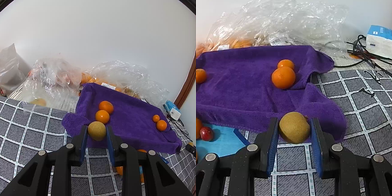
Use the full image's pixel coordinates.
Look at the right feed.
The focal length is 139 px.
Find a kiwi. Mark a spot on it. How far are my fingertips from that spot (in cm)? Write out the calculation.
Where the fingertips would meet: at (295, 124), depth ≈ 12.9 cm
Kiwi: at (294, 130), depth ≈ 10.2 cm
Forward = object depth − fingertip depth = 10.2 − 12.9 = -2.7 cm
Right of the fingertips ≈ -0.1 cm
Down from the fingertips ≈ -0.3 cm
Total distance = √(forward² + right² + down²) = √((-2.7)² + (-0.1)² + (-0.3)²) = 2.7 cm
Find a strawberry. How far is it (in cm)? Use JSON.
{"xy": [206, 133], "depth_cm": 16.9}
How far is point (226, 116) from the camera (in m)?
0.181
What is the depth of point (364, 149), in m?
0.150
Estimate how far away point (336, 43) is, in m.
0.366
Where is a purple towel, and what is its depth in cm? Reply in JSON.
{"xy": [238, 86], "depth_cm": 26.7}
